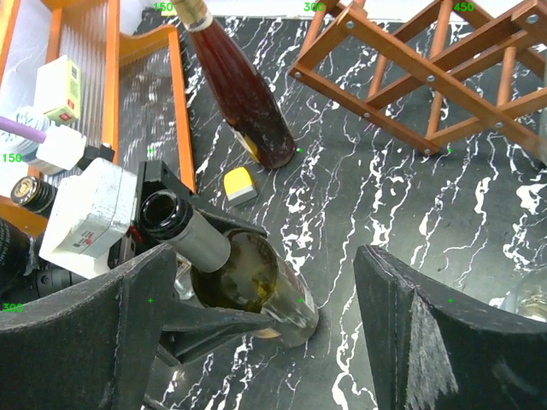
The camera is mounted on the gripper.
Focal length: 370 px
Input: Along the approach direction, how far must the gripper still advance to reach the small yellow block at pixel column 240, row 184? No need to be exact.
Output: approximately 315 mm
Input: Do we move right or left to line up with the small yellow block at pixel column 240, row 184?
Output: left
